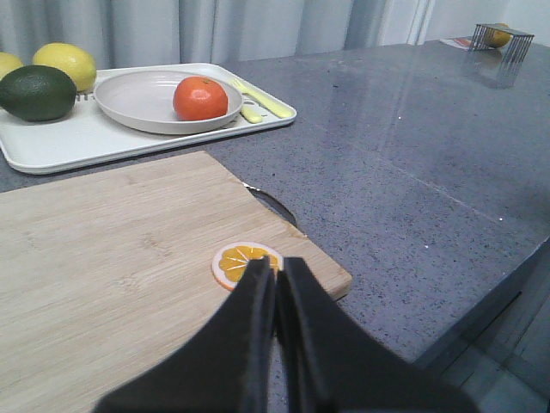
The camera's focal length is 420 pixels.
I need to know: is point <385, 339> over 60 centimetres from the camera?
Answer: no
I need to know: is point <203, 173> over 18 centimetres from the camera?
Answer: yes
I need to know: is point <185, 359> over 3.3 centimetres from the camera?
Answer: yes
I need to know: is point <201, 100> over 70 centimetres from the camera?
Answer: no
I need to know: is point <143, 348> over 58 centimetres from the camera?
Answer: no
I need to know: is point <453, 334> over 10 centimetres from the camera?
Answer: yes
